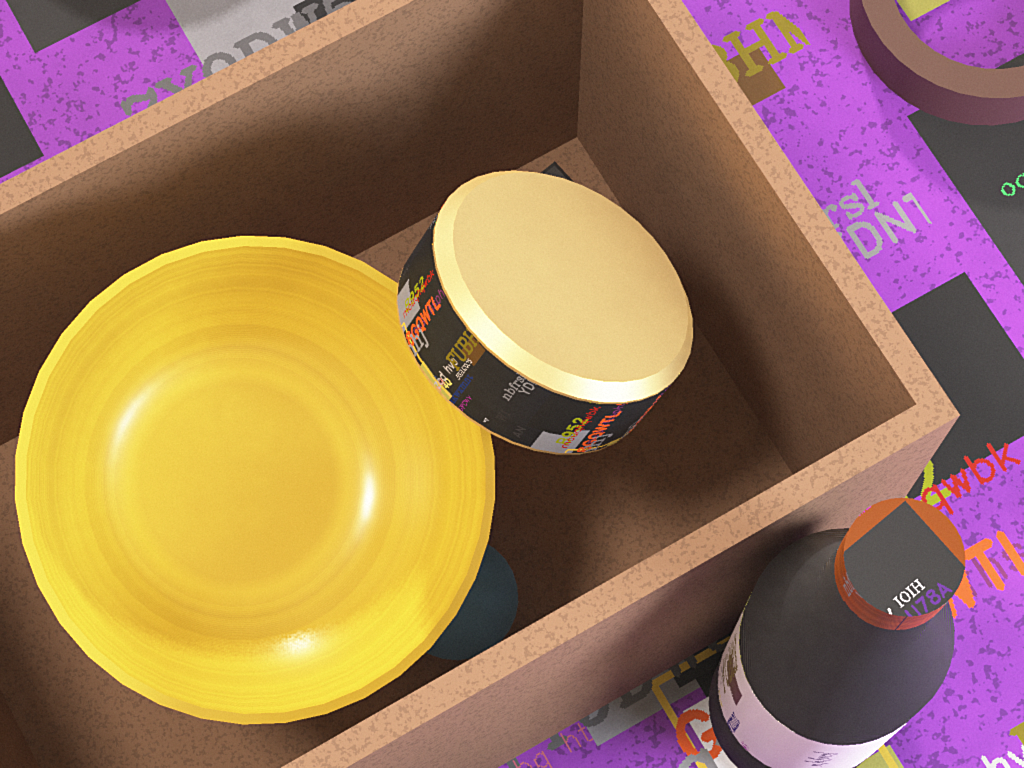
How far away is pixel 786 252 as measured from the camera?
2.084 feet

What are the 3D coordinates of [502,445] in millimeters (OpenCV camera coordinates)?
(-3, 22, 767)

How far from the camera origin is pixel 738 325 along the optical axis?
72.7cm

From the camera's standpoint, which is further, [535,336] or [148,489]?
[148,489]

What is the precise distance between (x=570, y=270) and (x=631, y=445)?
164 millimetres

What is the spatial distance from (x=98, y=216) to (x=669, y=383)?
185mm

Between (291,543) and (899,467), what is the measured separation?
0.185m

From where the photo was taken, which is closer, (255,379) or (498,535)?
(255,379)

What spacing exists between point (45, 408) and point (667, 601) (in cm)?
18.6

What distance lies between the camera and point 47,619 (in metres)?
0.749

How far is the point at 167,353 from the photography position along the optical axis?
2.080 feet

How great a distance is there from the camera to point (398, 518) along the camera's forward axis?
65.0 centimetres

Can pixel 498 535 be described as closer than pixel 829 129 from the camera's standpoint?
Yes

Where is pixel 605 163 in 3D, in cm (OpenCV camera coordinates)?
(3.5, -8.2, 78.4)

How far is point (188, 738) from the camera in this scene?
736 millimetres

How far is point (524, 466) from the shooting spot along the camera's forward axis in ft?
2.507

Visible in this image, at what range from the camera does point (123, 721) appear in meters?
0.738
